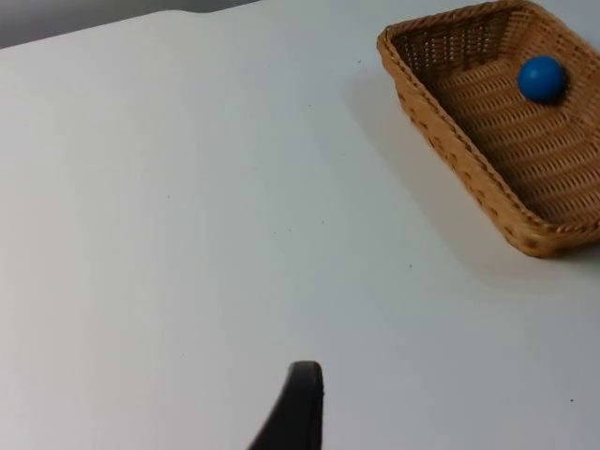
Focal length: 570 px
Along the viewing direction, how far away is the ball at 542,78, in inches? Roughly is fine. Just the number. 23
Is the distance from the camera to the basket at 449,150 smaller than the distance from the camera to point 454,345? no
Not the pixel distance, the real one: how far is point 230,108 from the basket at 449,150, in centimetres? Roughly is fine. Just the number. 24
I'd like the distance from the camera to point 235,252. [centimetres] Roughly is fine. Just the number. 50
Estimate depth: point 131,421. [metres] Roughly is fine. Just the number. 0.41
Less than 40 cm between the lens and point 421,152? no
